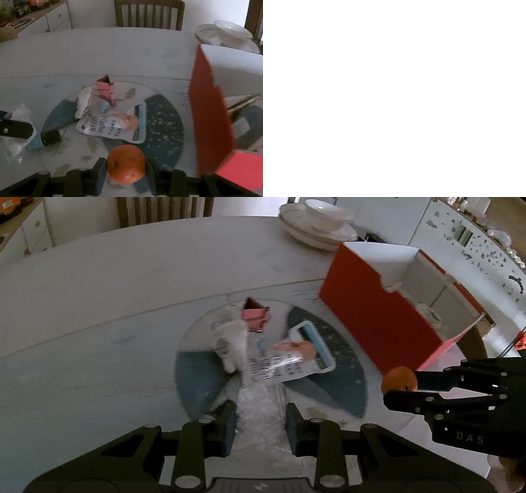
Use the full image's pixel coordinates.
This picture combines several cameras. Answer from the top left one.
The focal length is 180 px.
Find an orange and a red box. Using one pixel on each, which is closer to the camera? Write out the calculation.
Orange: pixel (126, 163), depth: about 13.8 cm
Red box: pixel (210, 109), depth: about 21.1 cm
Comparison: 13.8 < 21.1
Answer: orange
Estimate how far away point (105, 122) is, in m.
0.283
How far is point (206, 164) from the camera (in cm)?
20.0
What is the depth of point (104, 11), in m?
1.097
